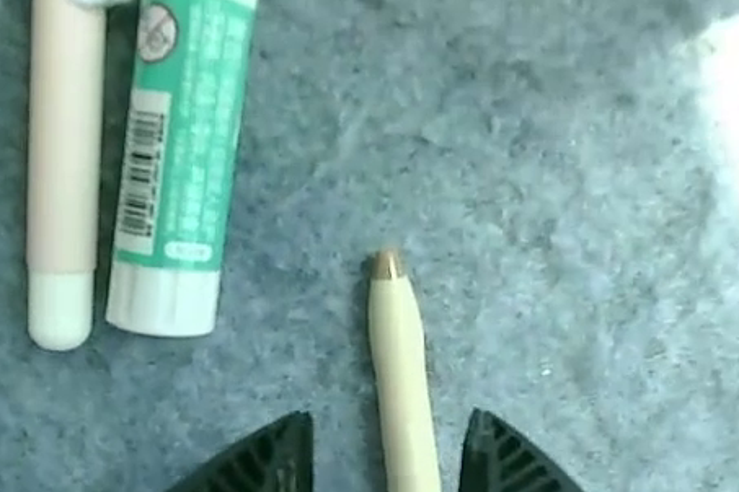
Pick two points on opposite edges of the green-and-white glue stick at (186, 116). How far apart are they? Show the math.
Actual span ≈ 1.9 cm
Opposite edges: (130, 110), (240, 122)
Span in pixels = √((240 − 130)² + (122 − 110)²) = 111 px
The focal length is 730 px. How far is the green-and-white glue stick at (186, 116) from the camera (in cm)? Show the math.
Distance = focal length × actual span / span in pixels = 730 × 1.9 / 111 = 12.5 cm
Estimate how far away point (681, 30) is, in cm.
15.0
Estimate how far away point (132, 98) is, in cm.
12.6
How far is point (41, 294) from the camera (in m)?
0.133
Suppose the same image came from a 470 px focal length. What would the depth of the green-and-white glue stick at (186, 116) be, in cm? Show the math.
Distance = focal length × actual span / span in pixels = 470 × 1.9 / 111 = 8.0 cm
